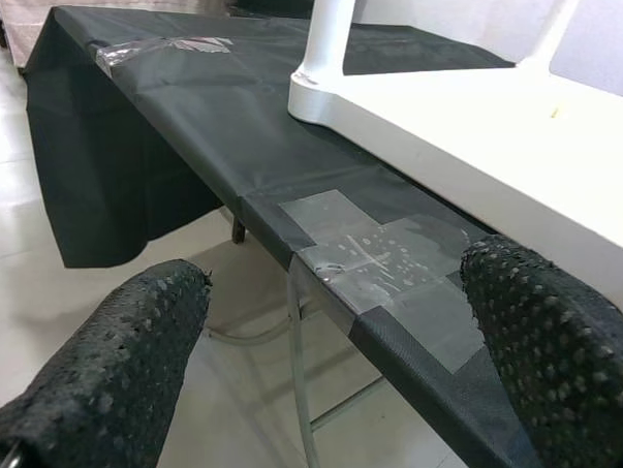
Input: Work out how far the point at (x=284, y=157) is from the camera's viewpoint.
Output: 37.6 centimetres
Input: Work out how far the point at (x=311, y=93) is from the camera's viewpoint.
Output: 43.0 centimetres
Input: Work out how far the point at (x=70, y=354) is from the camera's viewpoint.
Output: 6.2 centimetres
